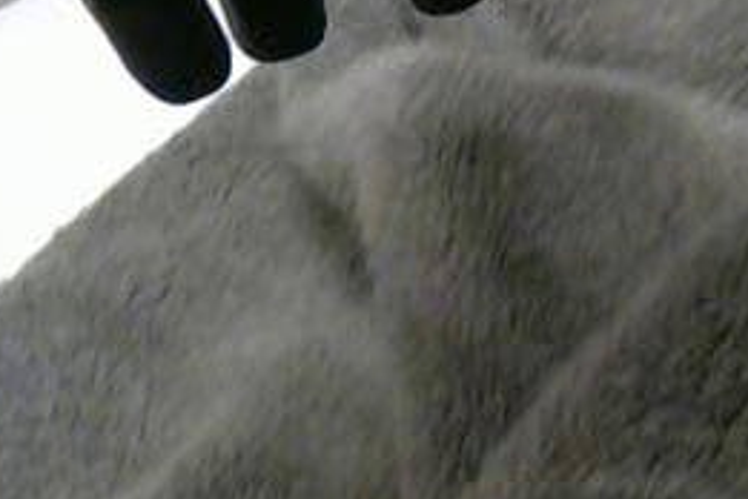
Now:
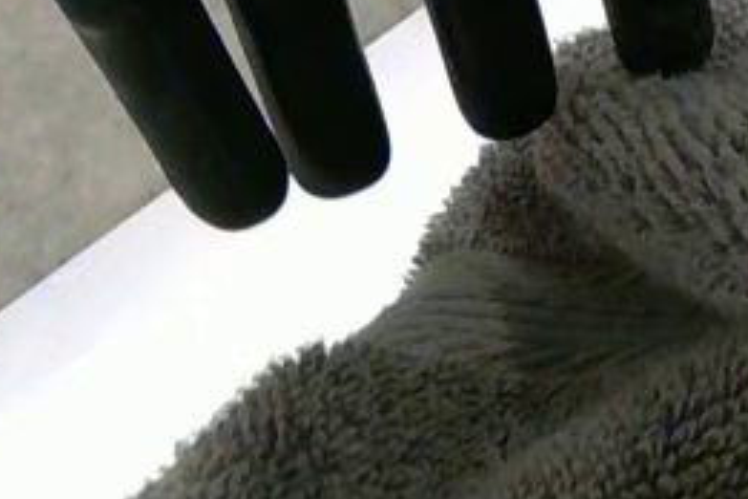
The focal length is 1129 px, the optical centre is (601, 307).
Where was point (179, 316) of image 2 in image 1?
out of view
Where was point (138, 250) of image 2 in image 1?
out of view
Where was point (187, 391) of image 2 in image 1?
out of view
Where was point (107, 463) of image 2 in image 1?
out of view
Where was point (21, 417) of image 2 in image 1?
out of view
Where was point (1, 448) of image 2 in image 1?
out of view
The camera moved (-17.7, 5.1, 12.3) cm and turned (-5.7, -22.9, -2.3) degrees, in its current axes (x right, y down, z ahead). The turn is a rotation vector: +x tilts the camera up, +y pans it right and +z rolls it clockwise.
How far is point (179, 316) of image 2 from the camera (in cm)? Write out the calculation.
Match in image 1: out of view, so can't triangulate
Depth ≈ 39.5 cm
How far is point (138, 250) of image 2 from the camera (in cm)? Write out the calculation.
Match in image 1: out of view, so can't triangulate
Depth ≈ 50.3 cm
